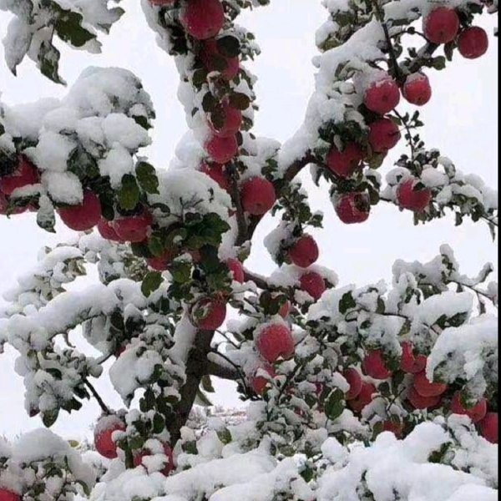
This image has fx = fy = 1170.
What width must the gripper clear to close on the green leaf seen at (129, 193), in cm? It's about 3.7 cm across.
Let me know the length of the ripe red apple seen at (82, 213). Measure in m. Roughly 0.076 m.
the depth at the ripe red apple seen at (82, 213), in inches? The depth is 85.2 in.
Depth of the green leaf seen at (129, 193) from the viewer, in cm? I'd say 205.8 cm.
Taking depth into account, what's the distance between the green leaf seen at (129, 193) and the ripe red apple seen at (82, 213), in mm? They're about 149 mm apart.
